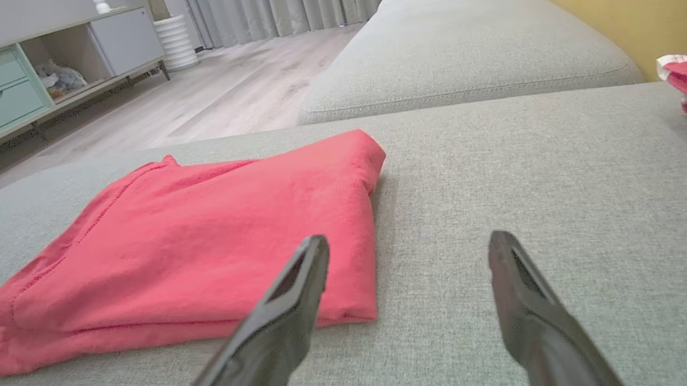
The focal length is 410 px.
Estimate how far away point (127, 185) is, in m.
0.288
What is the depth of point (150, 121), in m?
2.046
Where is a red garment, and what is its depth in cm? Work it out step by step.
Pixel: (196, 239)
Opposite edges: (10, 278), (374, 222)
Apparent span = √((374 - 10)² + (278 - 222)²) = 368 px
Real span ≈ 20.6 cm
Depth = focal length · real span / apparent span = 410 · 20.6 / 368 = 23.0 cm
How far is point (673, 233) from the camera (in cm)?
21.0
